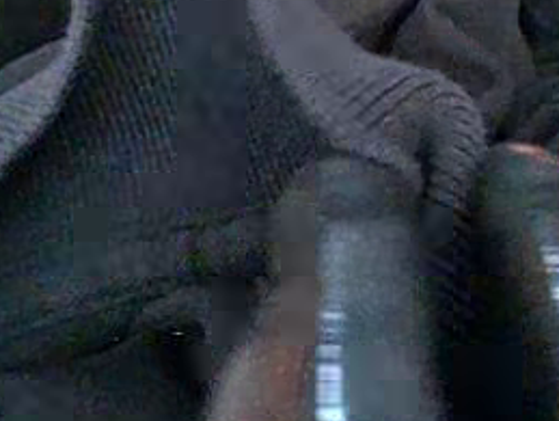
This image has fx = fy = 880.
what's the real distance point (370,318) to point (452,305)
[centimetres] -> 2.0 cm
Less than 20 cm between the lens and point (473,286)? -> yes
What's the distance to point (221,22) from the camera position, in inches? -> 4.0 in
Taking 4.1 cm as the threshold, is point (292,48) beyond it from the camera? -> yes
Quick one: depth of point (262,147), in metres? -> 0.101 m
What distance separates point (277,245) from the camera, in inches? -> 2.9 in
